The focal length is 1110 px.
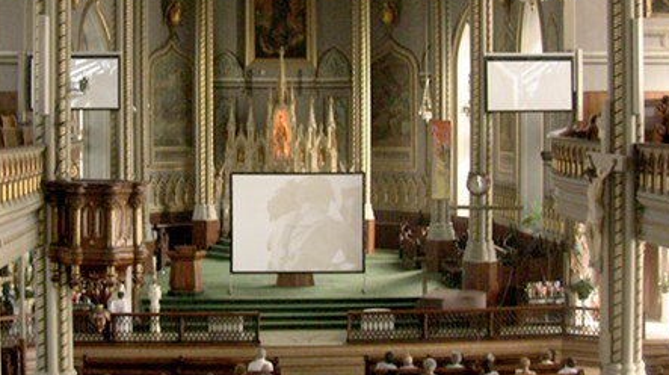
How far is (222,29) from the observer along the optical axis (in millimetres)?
32441

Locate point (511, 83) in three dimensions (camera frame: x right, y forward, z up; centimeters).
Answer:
(282, 1799, 166)

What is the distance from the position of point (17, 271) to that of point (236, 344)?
15.9ft

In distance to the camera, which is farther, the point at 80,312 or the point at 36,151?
the point at 80,312

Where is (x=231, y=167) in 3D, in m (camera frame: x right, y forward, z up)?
(-2.79, 30.25, 0.56)

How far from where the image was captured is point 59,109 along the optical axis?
1421 cm

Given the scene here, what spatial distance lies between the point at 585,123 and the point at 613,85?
5992 mm

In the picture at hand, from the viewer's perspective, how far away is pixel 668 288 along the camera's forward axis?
21217 mm

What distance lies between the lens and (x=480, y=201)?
2444 centimetres

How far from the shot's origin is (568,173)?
16.4 m

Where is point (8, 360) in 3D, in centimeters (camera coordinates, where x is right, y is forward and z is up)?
(-492, 1662, -261)

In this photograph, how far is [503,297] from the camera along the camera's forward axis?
2253 cm

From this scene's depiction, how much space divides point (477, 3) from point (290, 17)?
10495 millimetres

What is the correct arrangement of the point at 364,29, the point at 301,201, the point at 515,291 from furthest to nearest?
the point at 364,29
the point at 515,291
the point at 301,201

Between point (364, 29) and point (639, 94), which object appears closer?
point (639, 94)

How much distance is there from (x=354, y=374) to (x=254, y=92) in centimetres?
1458

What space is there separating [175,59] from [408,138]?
699 centimetres

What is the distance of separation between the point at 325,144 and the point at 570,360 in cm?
1365

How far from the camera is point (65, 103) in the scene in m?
14.3

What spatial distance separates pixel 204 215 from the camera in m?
29.8

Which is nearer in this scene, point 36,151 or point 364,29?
point 36,151

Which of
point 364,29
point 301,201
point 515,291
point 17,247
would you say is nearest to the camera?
point 17,247

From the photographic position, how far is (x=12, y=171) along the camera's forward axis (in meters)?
12.0
